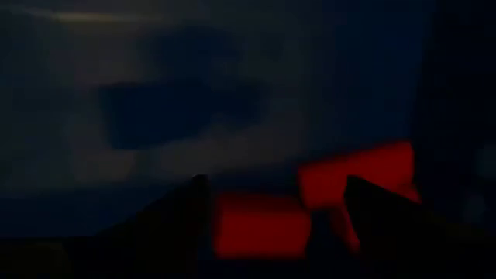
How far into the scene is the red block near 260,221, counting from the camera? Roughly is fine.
164 mm.
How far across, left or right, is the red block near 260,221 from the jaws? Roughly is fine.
Left 4 mm.
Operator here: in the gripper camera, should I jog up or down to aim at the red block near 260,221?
Down.
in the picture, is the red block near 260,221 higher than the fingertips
No.
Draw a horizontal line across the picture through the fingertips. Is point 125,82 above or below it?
Above.
